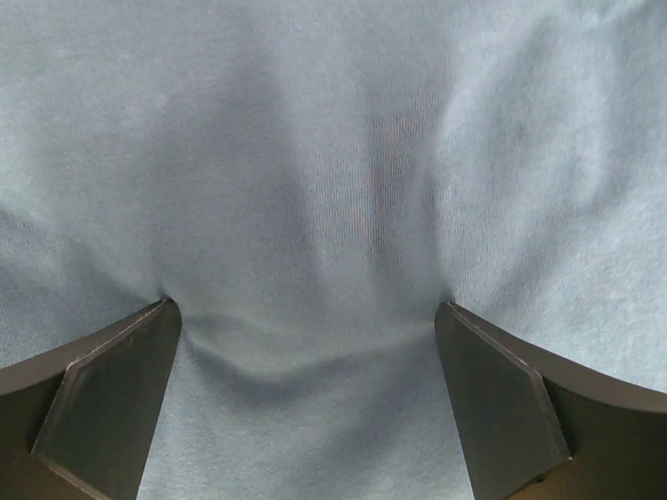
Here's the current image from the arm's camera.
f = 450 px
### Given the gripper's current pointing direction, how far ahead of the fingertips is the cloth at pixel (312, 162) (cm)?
4

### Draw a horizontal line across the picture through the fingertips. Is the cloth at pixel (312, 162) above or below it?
above

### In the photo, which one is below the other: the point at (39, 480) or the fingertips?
the point at (39, 480)

